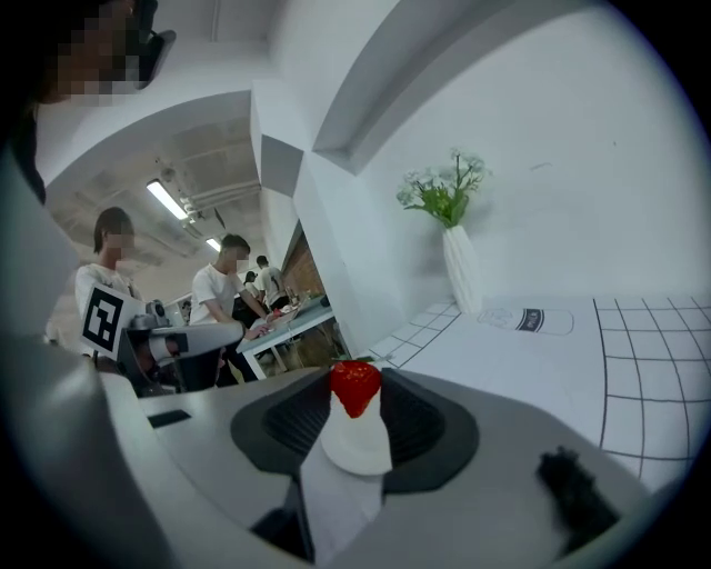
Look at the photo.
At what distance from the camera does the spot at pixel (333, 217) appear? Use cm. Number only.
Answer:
61.9
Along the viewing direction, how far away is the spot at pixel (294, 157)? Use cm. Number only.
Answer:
61.5
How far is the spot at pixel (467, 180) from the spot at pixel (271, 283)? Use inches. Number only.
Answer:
106.0
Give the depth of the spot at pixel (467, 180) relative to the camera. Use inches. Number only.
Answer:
10.9
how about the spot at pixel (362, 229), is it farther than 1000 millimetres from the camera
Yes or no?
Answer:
no
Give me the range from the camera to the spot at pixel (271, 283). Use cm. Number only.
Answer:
244.9
